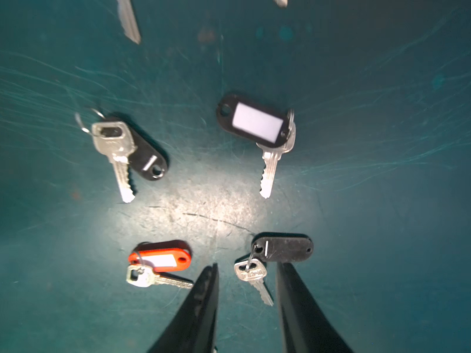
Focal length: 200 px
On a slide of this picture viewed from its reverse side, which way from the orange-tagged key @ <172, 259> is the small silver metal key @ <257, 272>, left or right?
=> left
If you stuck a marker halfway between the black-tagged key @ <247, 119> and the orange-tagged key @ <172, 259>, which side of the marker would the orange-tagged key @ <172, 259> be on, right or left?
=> left
